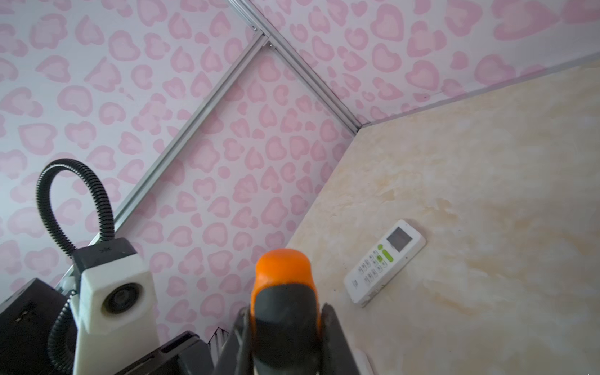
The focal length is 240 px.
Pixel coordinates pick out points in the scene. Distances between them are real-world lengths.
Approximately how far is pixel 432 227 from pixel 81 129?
77.9 cm

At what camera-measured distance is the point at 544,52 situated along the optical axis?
1.297ft

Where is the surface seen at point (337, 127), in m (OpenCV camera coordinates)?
(0.124, -0.191, 0.830)

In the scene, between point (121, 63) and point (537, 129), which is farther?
point (121, 63)

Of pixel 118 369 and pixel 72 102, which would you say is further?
pixel 72 102

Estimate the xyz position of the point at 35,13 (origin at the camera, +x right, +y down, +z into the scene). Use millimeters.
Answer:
(-610, -377, 511)

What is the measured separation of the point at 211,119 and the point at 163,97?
13.4cm

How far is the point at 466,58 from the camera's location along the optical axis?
18.39 inches

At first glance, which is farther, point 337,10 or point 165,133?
point 165,133

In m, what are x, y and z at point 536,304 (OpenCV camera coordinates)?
(0.217, 0.101, 0.241)

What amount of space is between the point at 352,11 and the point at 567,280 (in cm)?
53.3

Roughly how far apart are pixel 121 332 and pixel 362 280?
325mm

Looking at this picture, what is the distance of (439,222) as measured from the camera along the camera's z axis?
369 millimetres

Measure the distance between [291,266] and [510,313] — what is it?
0.28 meters

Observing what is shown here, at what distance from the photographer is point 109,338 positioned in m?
0.14

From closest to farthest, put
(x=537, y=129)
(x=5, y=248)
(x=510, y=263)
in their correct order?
(x=510, y=263) → (x=537, y=129) → (x=5, y=248)

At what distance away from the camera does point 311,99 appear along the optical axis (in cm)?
78.9

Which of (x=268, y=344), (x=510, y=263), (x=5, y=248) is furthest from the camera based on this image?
(x=5, y=248)

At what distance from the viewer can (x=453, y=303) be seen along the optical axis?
11.50 inches

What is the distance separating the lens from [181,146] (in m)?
0.61

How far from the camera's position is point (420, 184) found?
440 mm

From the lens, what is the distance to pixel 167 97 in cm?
62.7

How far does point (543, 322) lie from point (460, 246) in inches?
4.07
